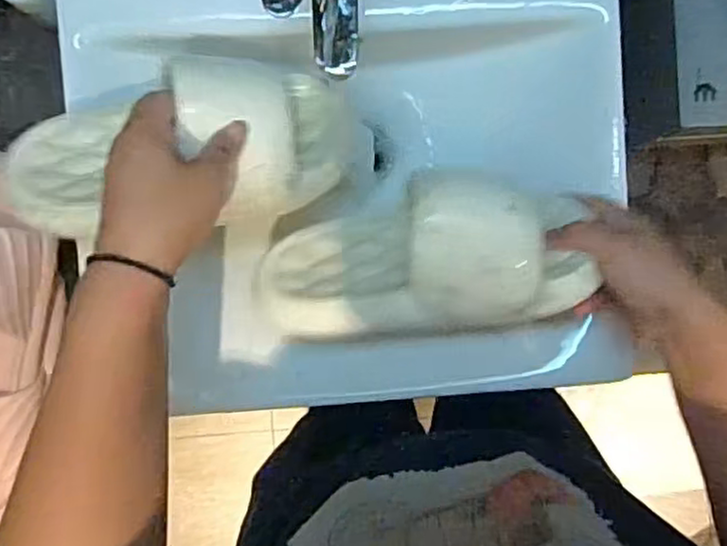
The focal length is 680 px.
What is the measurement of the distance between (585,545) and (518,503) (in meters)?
0.050

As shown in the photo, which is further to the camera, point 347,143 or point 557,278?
point 347,143

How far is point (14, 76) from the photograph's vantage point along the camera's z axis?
0.716m

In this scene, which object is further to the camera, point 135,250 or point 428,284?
point 428,284

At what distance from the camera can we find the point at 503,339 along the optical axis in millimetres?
563

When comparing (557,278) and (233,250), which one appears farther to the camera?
(233,250)

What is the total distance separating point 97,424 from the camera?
1.238ft

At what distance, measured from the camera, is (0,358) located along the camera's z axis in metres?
0.615

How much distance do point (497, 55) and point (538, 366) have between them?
27.3 cm

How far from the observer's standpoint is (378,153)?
0.637 meters

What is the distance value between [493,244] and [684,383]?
159 millimetres

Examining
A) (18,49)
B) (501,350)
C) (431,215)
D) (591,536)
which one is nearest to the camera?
(591,536)

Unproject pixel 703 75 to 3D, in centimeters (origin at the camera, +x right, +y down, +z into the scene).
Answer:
(28.3, -16.5, 53.2)

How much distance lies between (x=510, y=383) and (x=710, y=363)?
18.3 cm

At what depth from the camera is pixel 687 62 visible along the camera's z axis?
1.738ft

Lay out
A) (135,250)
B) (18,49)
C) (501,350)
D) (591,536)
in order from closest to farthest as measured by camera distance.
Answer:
1. (591,536)
2. (135,250)
3. (501,350)
4. (18,49)

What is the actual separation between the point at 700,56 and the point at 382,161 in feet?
0.959

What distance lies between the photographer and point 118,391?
1.263ft

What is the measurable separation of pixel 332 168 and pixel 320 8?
0.119 metres

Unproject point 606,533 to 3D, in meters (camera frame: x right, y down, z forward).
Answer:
(0.133, 0.142, 0.358)

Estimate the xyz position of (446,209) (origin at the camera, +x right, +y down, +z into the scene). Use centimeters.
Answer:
(5.7, -4.3, 45.4)

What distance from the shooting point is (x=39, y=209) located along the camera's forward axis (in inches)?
19.65

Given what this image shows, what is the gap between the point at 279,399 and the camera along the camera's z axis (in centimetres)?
57.4
